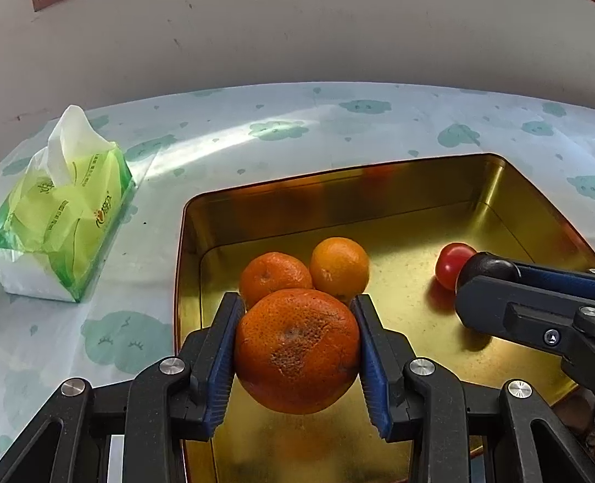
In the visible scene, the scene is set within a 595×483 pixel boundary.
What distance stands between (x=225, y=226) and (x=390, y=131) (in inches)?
8.86

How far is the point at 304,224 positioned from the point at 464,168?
0.13 meters

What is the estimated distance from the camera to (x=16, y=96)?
1.884 feet

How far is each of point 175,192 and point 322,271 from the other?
0.17 m

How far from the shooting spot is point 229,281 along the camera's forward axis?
217mm

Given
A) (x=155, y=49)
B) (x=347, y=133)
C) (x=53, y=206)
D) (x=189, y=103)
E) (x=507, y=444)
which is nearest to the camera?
(x=507, y=444)

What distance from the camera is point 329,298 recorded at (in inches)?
4.23

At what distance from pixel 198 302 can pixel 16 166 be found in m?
0.41

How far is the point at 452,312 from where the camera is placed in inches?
7.57

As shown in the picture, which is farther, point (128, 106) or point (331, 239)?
point (128, 106)

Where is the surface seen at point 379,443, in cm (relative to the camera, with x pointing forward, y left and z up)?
(14.2, -4.0, -10.1)

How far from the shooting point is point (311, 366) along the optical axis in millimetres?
90

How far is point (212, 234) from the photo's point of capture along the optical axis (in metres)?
0.22

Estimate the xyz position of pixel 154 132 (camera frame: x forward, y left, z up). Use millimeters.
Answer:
(375, 177, 132)

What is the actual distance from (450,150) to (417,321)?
21.1 centimetres

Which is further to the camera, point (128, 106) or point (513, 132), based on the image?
point (128, 106)

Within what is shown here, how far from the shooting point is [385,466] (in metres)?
0.13

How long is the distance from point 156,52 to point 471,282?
65.0cm

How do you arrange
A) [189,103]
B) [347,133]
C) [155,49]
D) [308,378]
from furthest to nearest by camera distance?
[155,49] → [189,103] → [347,133] → [308,378]

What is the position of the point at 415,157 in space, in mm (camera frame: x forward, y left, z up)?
(314, -118, 82)

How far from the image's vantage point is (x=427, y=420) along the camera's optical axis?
2.50 inches

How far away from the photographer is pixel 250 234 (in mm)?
234

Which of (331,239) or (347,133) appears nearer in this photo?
(331,239)
